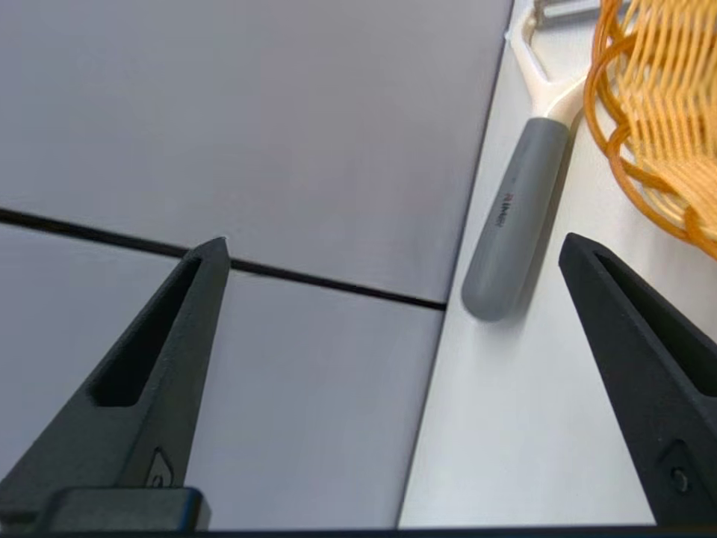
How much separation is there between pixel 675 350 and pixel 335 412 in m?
0.142

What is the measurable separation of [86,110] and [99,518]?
0.118m

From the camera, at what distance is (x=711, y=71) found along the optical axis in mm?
151

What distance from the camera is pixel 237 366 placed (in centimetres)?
17.4

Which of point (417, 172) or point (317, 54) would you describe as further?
point (417, 172)

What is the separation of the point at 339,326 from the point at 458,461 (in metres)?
0.084

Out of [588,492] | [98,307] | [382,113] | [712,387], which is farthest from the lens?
[382,113]

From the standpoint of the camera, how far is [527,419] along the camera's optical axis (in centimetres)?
19.5

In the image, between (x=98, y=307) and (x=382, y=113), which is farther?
(x=382, y=113)

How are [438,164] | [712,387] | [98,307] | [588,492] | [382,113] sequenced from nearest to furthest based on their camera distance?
[712,387] → [98,307] → [588,492] → [382,113] → [438,164]

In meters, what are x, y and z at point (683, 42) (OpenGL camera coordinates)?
(0.102, 0.071, -0.150)

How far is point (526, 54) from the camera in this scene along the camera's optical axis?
22.6cm

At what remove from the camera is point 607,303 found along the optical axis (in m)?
0.102

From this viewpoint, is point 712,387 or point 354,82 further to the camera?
point 354,82

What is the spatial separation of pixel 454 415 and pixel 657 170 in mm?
134

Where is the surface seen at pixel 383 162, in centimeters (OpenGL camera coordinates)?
(1.0, 4.5, -20.3)

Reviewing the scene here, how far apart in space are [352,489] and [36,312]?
147 mm

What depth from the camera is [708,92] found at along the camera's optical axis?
15.1 cm

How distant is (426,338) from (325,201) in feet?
0.283

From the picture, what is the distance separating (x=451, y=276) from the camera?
23.6cm

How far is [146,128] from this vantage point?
0.145 metres

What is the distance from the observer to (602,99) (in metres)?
0.148

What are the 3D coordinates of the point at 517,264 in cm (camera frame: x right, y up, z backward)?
(6.7, 0.2, -20.1)
